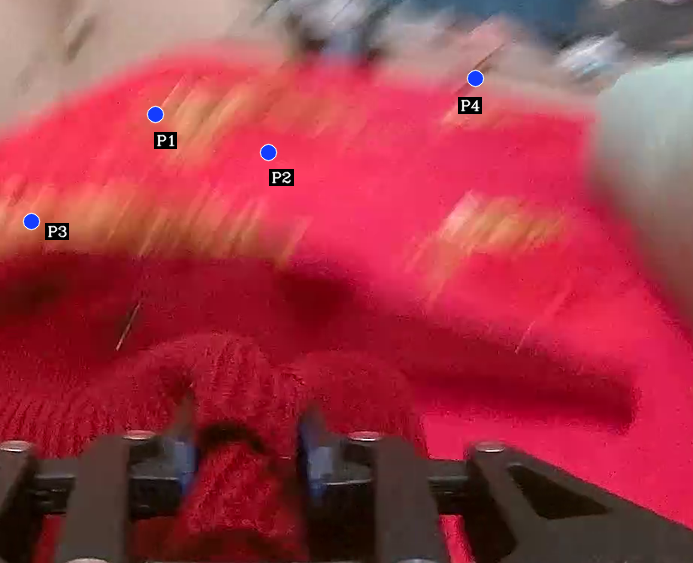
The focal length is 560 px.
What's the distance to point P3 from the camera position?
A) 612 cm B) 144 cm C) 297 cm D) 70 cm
D) 70 cm
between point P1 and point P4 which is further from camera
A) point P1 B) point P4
B) point P4
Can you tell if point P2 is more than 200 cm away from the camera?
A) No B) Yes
A) No
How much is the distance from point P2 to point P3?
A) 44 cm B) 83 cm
A) 44 cm
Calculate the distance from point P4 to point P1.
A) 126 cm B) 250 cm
A) 126 cm
